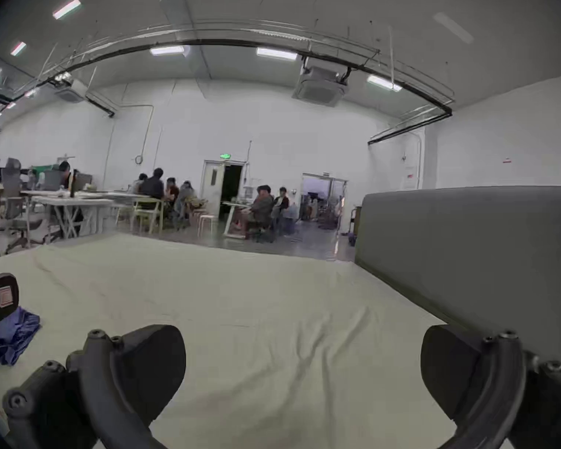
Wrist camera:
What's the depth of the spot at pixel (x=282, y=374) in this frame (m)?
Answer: Looks like 0.36 meters.
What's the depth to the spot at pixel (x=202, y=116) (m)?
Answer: Approximately 6.60 meters.
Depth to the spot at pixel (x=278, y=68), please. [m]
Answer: Somewhere near 5.66 meters.
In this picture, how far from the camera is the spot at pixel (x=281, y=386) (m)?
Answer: About 0.33 meters from the camera.
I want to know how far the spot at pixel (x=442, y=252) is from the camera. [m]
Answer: It's roughly 0.64 meters from the lens.
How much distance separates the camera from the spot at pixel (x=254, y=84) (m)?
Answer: The camera is 6.63 meters from the spot at pixel (x=254, y=84).
